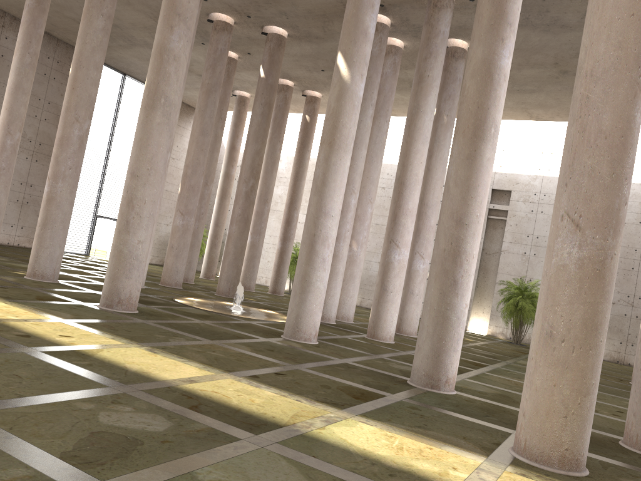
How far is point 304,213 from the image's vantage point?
33.6 meters

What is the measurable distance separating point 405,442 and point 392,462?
2.68 feet

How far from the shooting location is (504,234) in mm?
27861

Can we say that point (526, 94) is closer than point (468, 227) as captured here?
No

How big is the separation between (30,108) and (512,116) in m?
23.1

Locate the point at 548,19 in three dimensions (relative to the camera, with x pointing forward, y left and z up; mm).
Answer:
(17016, -6975, 6764)

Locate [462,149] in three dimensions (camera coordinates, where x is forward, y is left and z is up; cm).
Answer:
(994, -255, 162)

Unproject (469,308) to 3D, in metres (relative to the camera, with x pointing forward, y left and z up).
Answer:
(28.20, -7.58, -3.45)

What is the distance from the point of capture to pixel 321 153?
42.6 feet

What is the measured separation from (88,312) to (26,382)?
18.1 ft

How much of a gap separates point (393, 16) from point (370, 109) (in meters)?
3.19

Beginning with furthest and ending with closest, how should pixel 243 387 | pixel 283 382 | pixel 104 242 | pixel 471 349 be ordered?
1. pixel 104 242
2. pixel 471 349
3. pixel 283 382
4. pixel 243 387

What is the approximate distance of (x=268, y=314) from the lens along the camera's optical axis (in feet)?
57.2

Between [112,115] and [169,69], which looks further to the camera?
[112,115]

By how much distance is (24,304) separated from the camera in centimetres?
1068

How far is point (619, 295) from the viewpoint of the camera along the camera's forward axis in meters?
25.1

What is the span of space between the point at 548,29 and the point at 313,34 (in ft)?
27.7

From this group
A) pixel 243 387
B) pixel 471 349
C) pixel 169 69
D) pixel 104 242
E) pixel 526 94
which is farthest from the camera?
pixel 104 242

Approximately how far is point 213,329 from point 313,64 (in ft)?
52.3

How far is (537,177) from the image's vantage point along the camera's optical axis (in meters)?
27.5

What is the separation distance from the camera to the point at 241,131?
30761mm

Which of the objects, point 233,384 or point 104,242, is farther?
point 104,242

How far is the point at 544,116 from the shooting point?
2553cm
